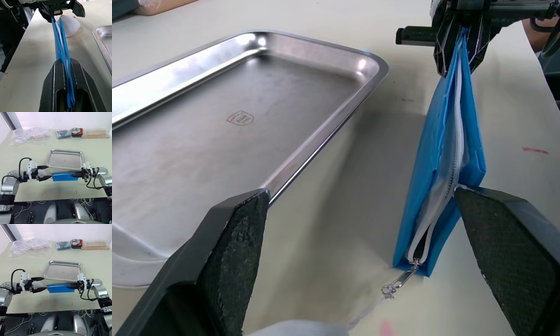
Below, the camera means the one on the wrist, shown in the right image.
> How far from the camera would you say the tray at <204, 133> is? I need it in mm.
approx. 245 millimetres
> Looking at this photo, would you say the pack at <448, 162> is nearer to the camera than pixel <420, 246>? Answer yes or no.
yes
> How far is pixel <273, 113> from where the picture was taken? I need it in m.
approx. 0.269 metres
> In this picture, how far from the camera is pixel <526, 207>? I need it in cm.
approx. 7.2 centimetres
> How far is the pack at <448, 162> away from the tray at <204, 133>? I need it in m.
approx. 0.215 metres
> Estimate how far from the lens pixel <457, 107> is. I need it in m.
approx. 0.122 metres
